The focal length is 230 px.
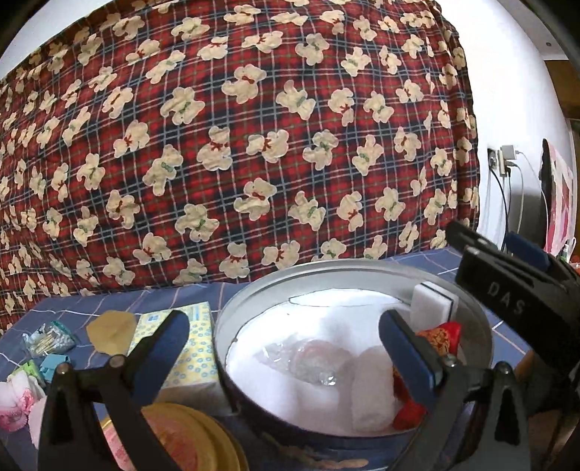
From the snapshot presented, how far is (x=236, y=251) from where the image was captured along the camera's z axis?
409mm

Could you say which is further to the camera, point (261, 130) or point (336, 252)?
point (336, 252)

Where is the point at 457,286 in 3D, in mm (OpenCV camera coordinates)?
(194, 56, 207)

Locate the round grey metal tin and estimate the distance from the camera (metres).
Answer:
(230, 313), 0.225 metres

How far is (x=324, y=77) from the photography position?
0.359m

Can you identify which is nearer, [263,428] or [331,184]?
[263,428]

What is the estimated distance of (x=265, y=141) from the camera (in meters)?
0.363

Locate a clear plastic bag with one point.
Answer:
[305,365]

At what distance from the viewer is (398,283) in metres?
0.293

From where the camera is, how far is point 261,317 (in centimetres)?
28.2

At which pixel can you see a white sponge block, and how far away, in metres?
(434, 303), 0.204 metres

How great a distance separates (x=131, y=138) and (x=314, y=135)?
324 millimetres

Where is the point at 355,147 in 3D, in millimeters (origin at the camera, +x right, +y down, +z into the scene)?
(130, -175, 415)

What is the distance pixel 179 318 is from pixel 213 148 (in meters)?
0.315

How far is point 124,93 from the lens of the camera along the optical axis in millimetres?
273

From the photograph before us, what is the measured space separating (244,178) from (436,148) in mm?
464

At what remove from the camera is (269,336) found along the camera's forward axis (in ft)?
0.825

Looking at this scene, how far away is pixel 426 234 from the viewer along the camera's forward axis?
0.496 meters

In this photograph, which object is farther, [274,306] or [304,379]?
[274,306]

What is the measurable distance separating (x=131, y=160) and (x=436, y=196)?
0.653m

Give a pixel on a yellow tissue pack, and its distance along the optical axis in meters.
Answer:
(193, 350), 0.167 meters
